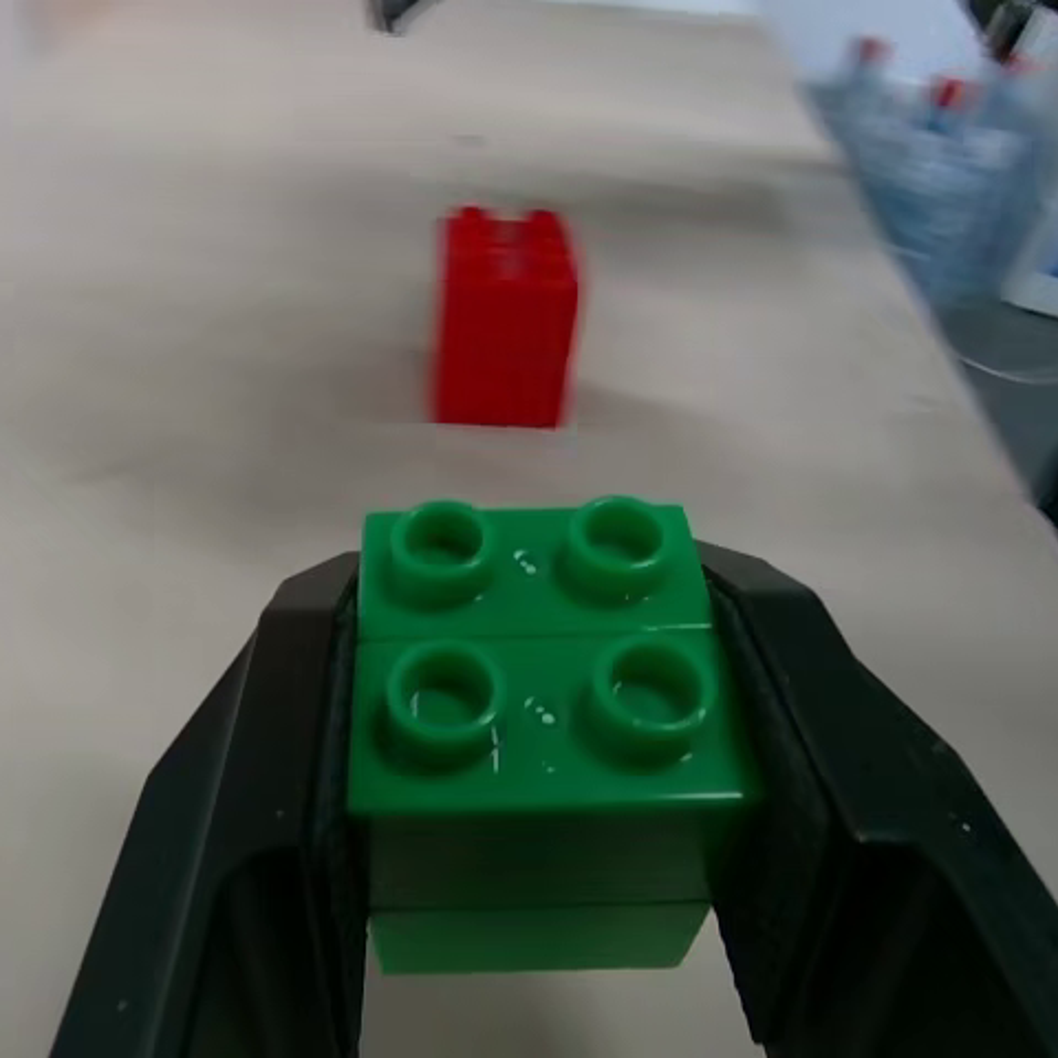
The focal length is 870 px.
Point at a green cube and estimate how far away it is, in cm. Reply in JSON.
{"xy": [545, 708], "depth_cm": 7.0}
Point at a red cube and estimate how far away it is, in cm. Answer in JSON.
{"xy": [505, 314], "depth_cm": 18.9}
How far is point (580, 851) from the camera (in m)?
0.07
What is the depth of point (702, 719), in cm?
6.5
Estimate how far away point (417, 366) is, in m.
0.22
